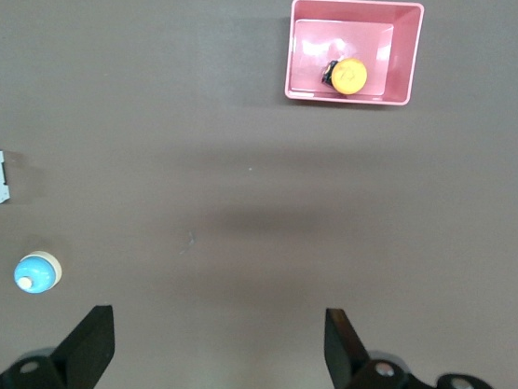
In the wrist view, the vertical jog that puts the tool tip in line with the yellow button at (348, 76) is 15.3cm up.
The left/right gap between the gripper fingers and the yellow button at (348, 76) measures 12.8cm right.
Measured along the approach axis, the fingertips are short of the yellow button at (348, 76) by 25.7cm.
